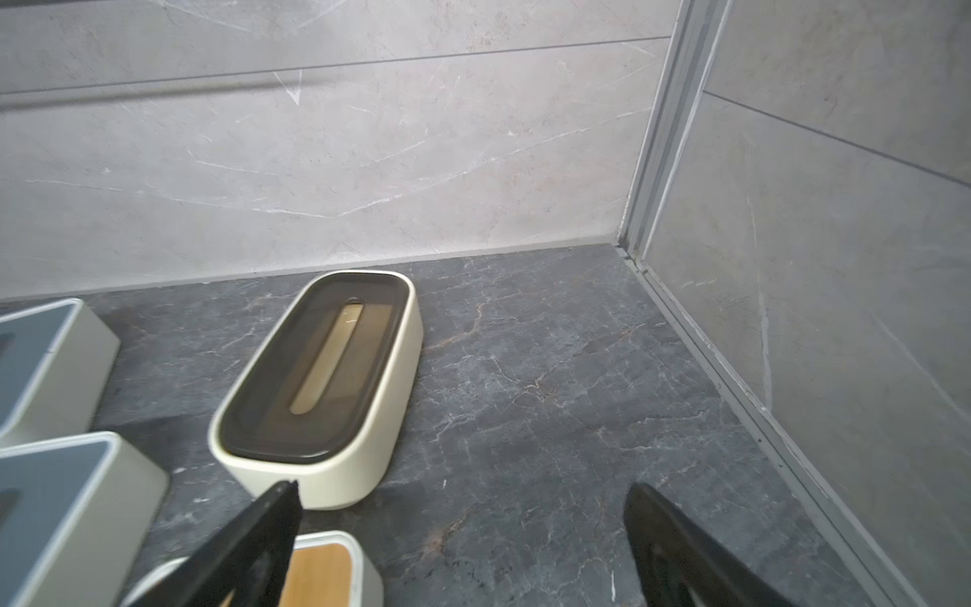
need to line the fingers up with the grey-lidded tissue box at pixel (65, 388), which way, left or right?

Left!

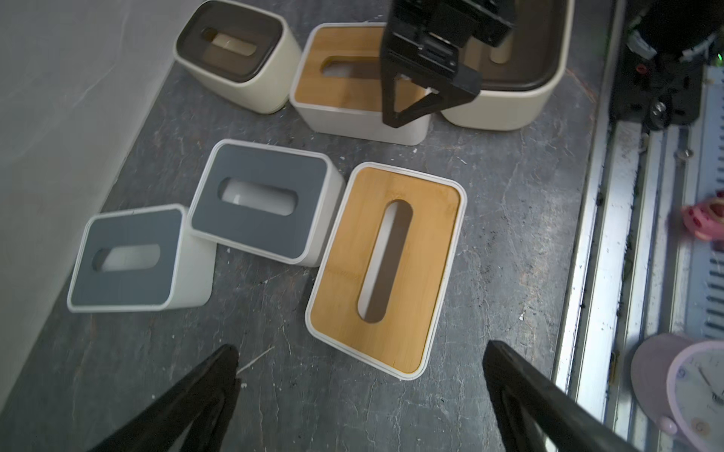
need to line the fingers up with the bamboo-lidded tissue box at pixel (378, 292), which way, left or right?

Right!

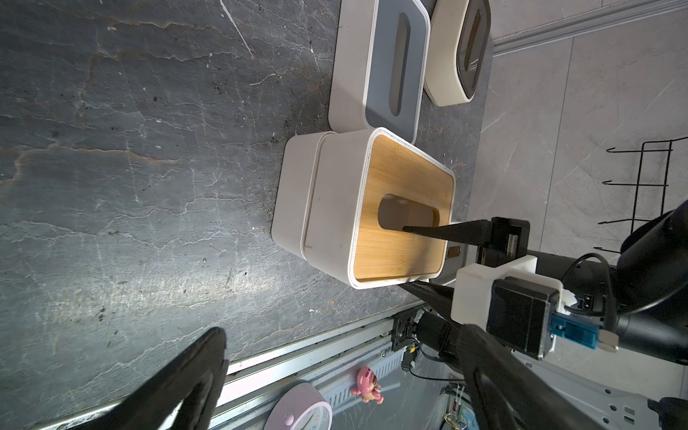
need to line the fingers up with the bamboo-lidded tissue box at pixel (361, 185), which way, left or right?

Right!

